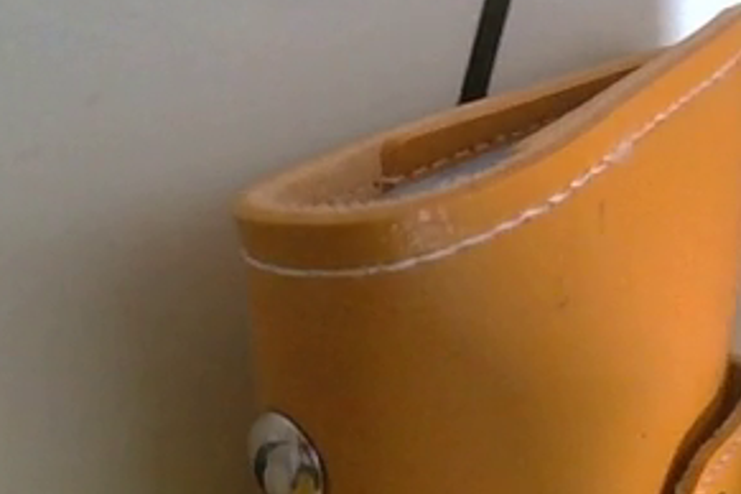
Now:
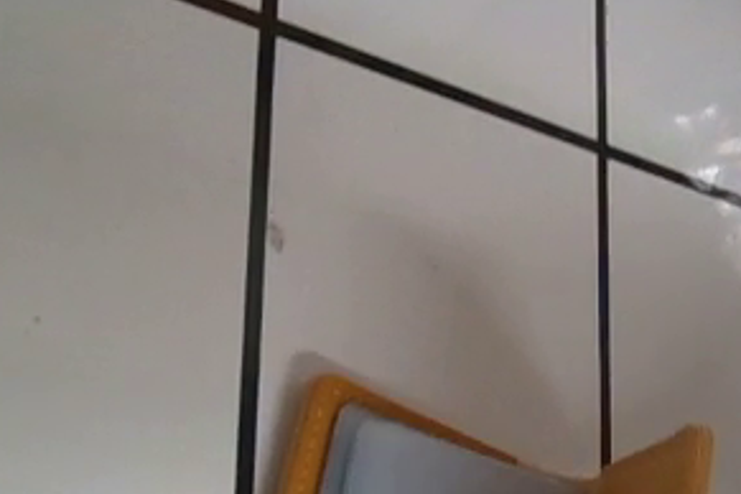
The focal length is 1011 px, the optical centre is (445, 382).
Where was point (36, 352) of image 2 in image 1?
out of view
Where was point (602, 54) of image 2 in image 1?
out of view
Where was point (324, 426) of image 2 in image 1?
out of view
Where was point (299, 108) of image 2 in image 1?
out of view
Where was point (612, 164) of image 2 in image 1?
out of view
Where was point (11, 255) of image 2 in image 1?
out of view
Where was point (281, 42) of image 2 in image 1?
out of view
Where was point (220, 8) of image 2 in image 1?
out of view
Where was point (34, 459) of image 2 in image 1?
out of view
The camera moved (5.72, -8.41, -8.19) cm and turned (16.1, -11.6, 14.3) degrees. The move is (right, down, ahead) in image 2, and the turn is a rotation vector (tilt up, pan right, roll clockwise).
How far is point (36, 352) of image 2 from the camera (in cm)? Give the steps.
Match in image 1: out of view, so can't triangulate
Depth by eye ≈ 16.8 cm
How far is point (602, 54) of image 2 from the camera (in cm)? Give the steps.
Match in image 1: out of view, so can't triangulate
Depth by eye ≈ 27.0 cm
